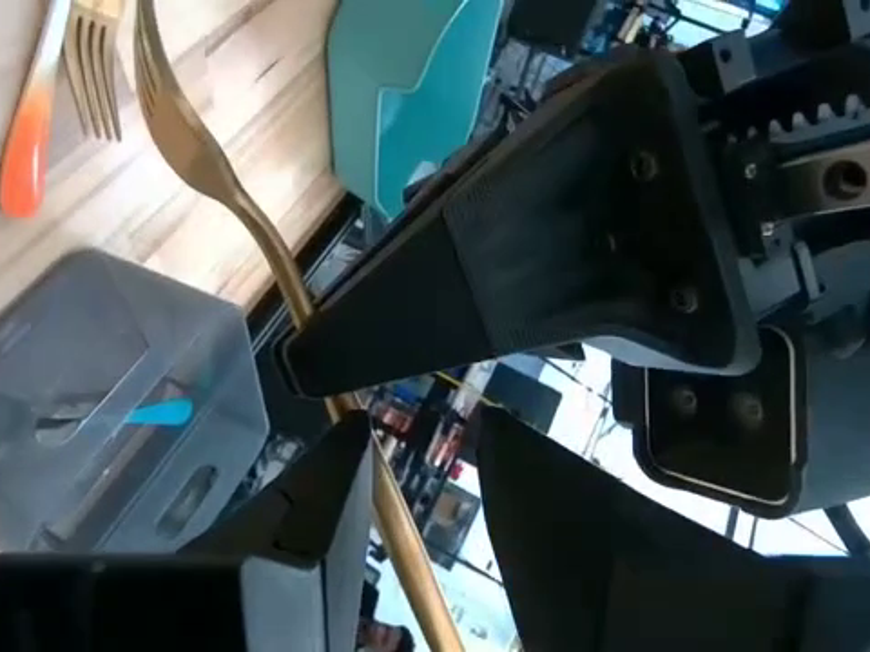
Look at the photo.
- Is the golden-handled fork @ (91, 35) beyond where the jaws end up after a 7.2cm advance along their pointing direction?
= yes
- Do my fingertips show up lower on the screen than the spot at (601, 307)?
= yes
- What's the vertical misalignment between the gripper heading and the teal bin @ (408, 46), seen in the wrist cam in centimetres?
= up 9.3
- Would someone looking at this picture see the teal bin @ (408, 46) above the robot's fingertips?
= yes
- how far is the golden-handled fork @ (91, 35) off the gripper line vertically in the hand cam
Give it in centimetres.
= up 8.3
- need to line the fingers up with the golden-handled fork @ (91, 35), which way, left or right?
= left
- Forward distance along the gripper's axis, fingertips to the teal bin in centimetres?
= 31.1
